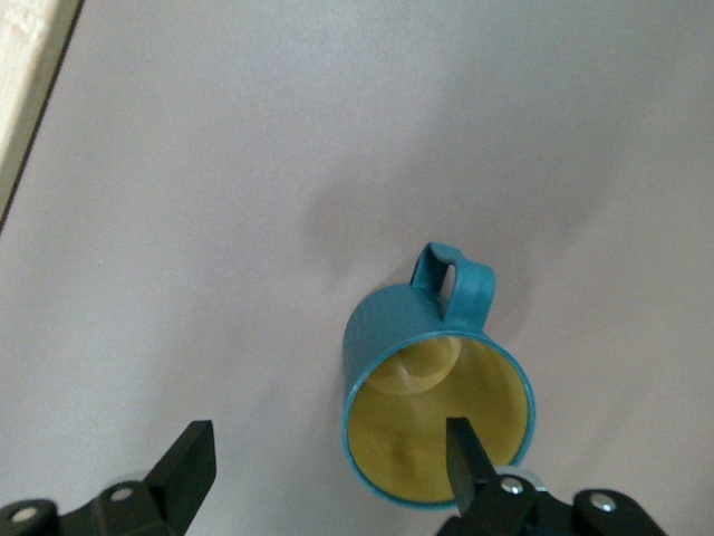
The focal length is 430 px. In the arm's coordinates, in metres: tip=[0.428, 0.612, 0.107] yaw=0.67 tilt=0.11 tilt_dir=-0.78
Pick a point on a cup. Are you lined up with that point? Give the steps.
Cup: at (391, 427)
Spot straight below the gripper: (337, 331)
Error right in the picture ≈ 0.027 m
Error up in the picture ≈ -0.033 m
Picture right, in the arm's axes = (cos(yaw), sin(yaw)) = (cos(0.67), sin(0.67)) = (0.784, 0.621)
Picture up, in the arm's axes = (-sin(yaw), cos(yaw)) = (-0.621, 0.784)
Move = error right × picture right + error up × picture up = 0.027 × (0.784, 0.621) + (-0.033) × (-0.621, 0.784) = (0.042, -0.009) m
Target = tip + move = (0.428, 0.612) + (0.042, -0.009) = (0.470, 0.603) m
Length of the move = √(0.042² + (-0.009)²) = 0.043 m
Lined up (within 0.02 m)? 0.043 ≥ 0.02, so no
